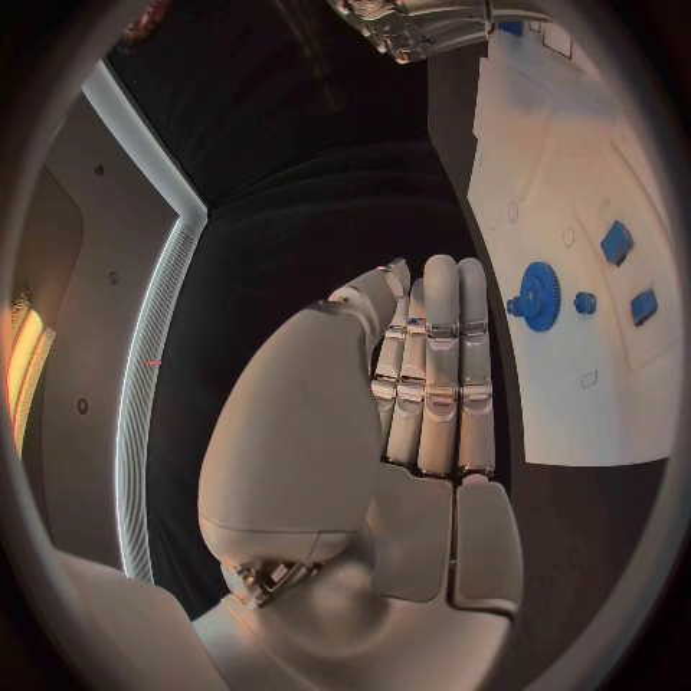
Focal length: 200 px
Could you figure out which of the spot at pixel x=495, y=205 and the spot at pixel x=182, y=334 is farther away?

the spot at pixel x=182, y=334

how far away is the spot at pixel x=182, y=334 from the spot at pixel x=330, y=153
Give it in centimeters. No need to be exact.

approximately 119 cm

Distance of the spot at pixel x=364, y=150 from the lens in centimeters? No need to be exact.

approximately 83 cm

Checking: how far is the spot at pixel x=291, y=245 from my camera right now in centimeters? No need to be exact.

approximately 76 cm

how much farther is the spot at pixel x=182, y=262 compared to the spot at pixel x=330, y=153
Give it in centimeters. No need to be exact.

approximately 17 cm

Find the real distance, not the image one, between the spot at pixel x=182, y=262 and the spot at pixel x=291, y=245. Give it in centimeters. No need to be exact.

approximately 105 cm

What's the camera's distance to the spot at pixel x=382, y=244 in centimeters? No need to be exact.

approximately 63 cm

